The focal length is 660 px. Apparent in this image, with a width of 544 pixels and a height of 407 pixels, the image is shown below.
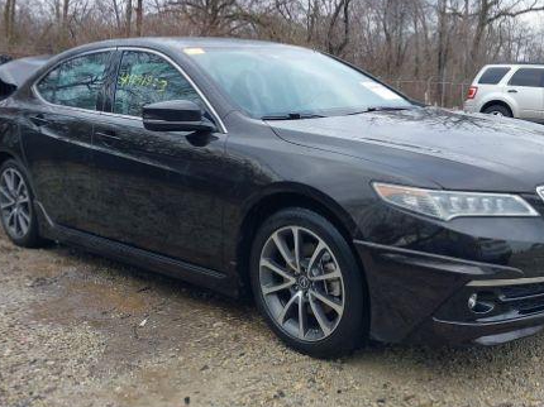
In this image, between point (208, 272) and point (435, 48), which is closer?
point (208, 272)

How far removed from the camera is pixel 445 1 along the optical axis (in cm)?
3142

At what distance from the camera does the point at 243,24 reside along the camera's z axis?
21297mm

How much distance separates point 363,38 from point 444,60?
6.99 metres

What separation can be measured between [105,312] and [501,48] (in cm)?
3443

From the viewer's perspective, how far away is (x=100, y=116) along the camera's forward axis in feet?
14.0

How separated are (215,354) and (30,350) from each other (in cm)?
93

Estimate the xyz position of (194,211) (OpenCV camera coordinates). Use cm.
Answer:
(-42, 5, 363)

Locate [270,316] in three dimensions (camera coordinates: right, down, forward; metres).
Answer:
(-0.01, 0.58, 3.39)

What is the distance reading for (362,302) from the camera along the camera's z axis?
9.73 feet

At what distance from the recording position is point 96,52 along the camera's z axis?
4.57 meters

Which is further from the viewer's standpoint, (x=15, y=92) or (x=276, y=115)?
(x=15, y=92)

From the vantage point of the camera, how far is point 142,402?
289 cm

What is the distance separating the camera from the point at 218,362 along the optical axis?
10.6ft

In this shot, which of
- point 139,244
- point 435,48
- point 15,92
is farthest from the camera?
point 435,48

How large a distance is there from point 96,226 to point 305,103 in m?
1.58

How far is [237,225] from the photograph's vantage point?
3.43 metres

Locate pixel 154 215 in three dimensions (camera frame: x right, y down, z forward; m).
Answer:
(-0.67, 0.07, 3.87)

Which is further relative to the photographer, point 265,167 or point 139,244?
point 139,244

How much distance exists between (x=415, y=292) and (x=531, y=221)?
58cm

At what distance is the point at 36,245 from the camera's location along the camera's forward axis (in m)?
5.16

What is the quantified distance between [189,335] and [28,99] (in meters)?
2.52

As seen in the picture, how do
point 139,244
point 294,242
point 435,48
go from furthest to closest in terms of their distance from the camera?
1. point 435,48
2. point 139,244
3. point 294,242
